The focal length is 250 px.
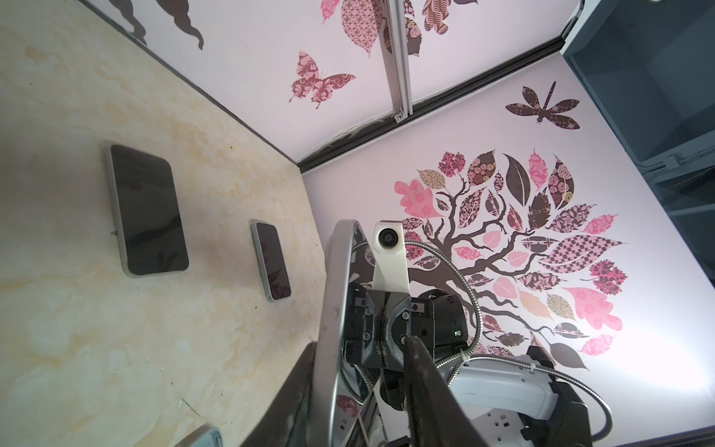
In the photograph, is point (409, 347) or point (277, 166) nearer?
point (409, 347)

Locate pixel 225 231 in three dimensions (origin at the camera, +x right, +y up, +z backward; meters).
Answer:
(-0.226, -0.029, -0.411)

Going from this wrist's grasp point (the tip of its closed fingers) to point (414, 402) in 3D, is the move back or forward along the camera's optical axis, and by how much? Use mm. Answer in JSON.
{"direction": "back", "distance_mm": 17}

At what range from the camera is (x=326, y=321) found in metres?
0.08

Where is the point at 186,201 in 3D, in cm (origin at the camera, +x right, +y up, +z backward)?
(-25.5, 1.6, -36.1)

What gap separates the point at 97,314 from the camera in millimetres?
223

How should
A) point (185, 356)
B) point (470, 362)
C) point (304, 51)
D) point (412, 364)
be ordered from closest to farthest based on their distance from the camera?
point (412, 364), point (185, 356), point (470, 362), point (304, 51)

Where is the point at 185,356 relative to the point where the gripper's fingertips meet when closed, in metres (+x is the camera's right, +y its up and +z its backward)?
(-0.199, -0.101, -0.188)

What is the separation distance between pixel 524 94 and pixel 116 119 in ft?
3.31

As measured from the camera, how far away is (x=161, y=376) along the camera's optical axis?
0.25 meters

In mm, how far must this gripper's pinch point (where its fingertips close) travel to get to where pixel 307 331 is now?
503

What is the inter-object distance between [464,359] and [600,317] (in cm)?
62.4

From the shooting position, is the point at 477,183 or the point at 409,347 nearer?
the point at 409,347

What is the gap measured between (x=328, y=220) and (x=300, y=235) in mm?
220

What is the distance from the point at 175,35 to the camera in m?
0.43

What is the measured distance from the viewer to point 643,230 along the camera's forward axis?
2.219ft

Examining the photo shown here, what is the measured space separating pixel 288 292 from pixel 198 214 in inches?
8.81

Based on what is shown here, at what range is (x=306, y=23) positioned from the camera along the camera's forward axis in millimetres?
512

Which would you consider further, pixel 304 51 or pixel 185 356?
pixel 304 51

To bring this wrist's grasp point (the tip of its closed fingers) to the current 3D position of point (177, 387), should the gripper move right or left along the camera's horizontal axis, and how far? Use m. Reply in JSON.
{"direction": "left", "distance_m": 0.194}

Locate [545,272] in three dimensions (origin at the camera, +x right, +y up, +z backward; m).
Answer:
(0.525, -0.160, -0.714)

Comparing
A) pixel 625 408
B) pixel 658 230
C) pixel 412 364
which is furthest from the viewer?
pixel 658 230

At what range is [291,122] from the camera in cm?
74.1

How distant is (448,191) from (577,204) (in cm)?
35.8

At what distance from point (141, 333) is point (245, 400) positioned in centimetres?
16.2

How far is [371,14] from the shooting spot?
54.4 centimetres

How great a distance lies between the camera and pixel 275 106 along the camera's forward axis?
66.5 cm
